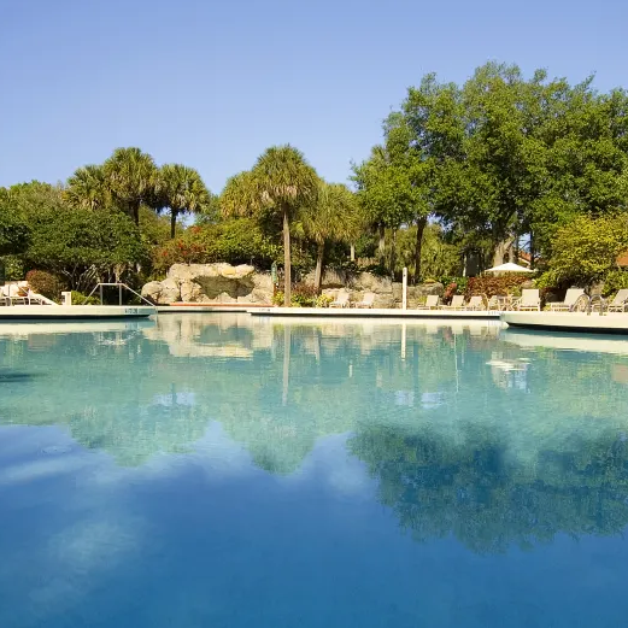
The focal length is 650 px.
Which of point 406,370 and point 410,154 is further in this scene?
point 410,154

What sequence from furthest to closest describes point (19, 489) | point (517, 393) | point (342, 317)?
point (342, 317) → point (517, 393) → point (19, 489)

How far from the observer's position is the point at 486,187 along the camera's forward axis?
33.0m

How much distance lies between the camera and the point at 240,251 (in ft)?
122

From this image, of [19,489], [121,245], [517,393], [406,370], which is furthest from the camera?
[121,245]

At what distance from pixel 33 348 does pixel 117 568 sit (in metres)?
11.2

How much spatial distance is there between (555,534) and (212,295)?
113 ft

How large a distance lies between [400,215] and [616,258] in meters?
10.8

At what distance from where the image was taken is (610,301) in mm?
23183

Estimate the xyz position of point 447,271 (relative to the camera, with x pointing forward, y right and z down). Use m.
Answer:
(50.26, 10.35, -3.23)

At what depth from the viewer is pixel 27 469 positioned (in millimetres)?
4699

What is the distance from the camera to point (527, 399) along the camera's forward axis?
300 inches

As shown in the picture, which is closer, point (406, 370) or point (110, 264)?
point (406, 370)

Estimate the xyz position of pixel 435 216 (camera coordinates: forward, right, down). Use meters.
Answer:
(35.52, 6.62, -5.27)

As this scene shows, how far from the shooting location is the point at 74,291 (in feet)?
104

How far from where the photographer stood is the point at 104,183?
38.9 m

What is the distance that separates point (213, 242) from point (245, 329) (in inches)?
729

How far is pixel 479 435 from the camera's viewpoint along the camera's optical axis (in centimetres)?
578

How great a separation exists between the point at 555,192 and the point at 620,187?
1410 cm

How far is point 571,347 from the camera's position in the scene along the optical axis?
14153mm

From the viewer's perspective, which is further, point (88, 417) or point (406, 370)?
point (406, 370)

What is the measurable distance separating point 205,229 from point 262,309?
43.8 feet

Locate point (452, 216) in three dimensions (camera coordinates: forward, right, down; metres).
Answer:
(34.55, 7.34, -5.13)
